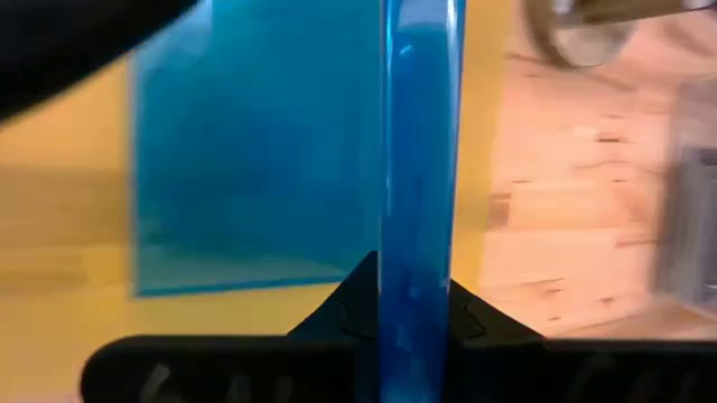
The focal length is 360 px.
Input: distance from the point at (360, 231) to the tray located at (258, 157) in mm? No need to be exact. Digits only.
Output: 73
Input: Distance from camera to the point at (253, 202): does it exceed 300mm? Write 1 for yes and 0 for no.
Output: 0
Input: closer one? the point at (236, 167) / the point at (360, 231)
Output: point at (236, 167)
